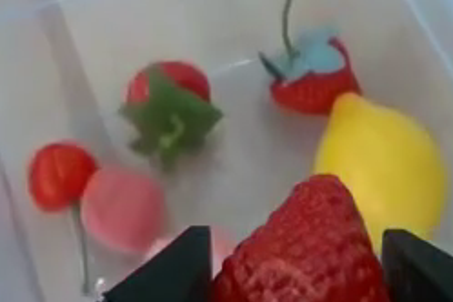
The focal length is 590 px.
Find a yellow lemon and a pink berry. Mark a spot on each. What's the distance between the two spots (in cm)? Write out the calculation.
Yellow lemon: at (384, 173), depth ≈ 18.7 cm
Pink berry: at (124, 204), depth ≈ 19.6 cm
Difference across the image ≈ 8.5 cm
Depth difference = 19.6 - 18.7 = 0.9 cm
Total distance = sqrt(difference across the image^2 + depth difference^2) = sqrt(8.5^2 + 0.9^2) = 8.5 cm
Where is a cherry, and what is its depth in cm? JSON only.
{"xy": [59, 173], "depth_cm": 20.6}
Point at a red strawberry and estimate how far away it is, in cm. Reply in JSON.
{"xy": [304, 295], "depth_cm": 9.0}
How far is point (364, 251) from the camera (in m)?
0.096
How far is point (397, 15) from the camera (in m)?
0.262
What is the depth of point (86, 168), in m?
0.210
